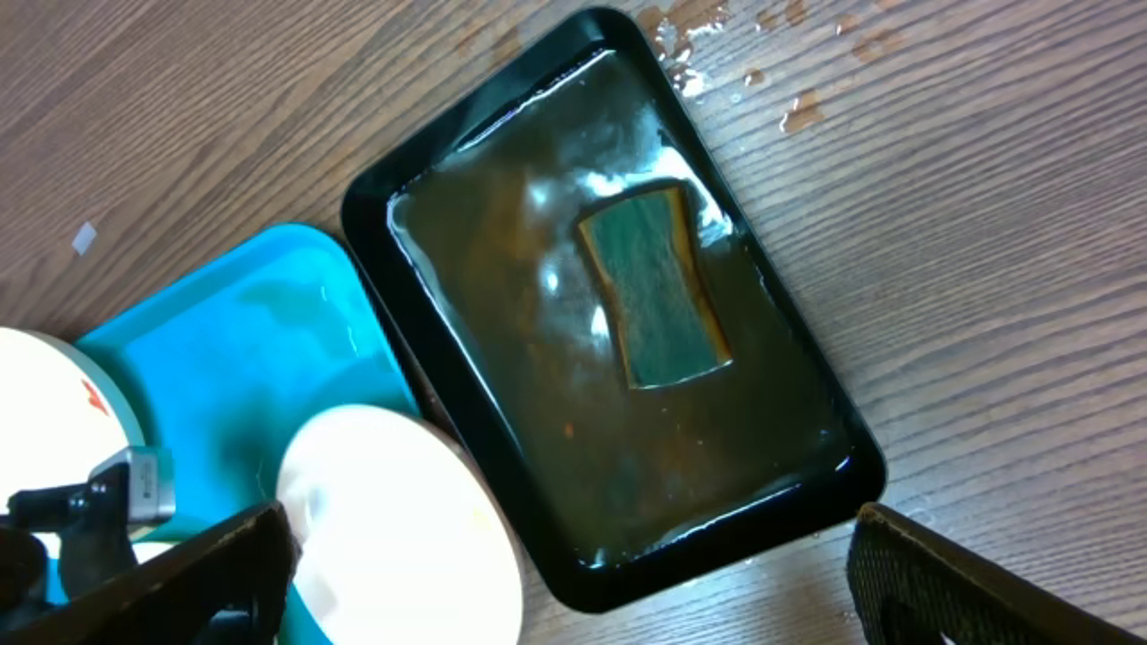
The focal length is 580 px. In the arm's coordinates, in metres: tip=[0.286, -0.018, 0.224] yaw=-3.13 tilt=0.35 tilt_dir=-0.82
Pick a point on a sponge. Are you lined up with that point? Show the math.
Sponge: at (655, 283)
Where the gripper would land: (672, 314)
Offset right in the picture ≈ -0.011 m
Offset up in the picture ≈ 0.017 m
Picture right, in the arm's axes = (cos(yaw), sin(yaw)) = (cos(-3.13), sin(-3.13)) = (-1.000, -0.012)
Picture up, in the arm's axes = (-sin(yaw), cos(yaw)) = (0.012, -1.000)
Move = offset right * picture right + offset up * picture up = -0.011 * (-1.000, -0.012) + 0.017 * (0.012, -1.000) = (0.011, -0.017) m
Goal = tip + move = (0.286, -0.018) + (0.011, -0.017) = (0.297, -0.035) m
Length of the move = sqrt(0.011^2 + (-0.017)^2) = 0.02025 m
Lined up (within 0.02 m)? 0.02025 >= 0.02, so no
